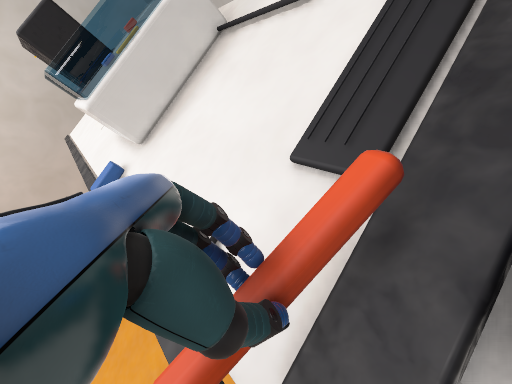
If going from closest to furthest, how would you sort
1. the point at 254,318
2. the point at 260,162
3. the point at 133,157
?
the point at 254,318
the point at 260,162
the point at 133,157

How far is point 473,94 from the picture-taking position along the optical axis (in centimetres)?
27.4

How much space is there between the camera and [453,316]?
0.201 m

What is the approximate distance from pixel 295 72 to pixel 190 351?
22.61 inches

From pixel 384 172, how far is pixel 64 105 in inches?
166.99

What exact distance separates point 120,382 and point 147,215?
6.724ft

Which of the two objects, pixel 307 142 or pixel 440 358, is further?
pixel 307 142

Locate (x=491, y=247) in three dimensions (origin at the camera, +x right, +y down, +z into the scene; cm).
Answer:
(18.1, 4.3, 20.7)

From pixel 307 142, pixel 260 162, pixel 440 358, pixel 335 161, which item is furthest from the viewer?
pixel 260 162

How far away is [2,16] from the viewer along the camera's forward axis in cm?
289.4

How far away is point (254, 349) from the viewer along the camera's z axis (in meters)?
0.337

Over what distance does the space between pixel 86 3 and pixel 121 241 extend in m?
4.435

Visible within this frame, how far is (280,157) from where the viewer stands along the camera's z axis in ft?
1.591

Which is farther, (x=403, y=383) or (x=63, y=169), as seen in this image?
(x=63, y=169)

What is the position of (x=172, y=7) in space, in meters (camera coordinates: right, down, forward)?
(-0.297, -0.655, 0.955)

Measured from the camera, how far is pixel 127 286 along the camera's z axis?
0.072 meters

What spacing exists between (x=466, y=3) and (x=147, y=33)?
3.005 ft

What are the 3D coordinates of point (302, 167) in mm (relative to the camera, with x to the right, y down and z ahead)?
(76, -40, 438)

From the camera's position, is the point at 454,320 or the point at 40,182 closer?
the point at 454,320

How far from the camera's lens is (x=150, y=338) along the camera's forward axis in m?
1.638

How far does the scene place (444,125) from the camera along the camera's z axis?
0.277 m

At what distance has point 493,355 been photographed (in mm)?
210

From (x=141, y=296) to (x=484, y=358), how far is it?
272 millimetres
